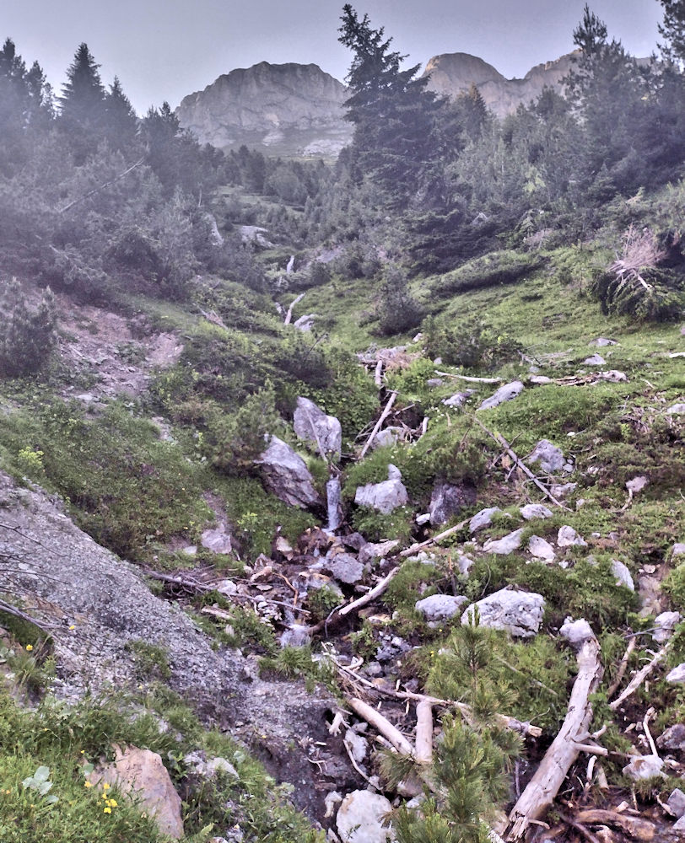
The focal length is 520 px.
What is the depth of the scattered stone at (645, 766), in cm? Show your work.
Edges: (622, 770), (663, 766)
Physical span ≈ 36.7 cm
Span in pixels = √((663 − 622)² + (770 − 766)²) = 41 px
Distance from the camera = focal length × physical span ÷ span in pixels = 520 × 36.7 ÷ 41 = 465.5 cm
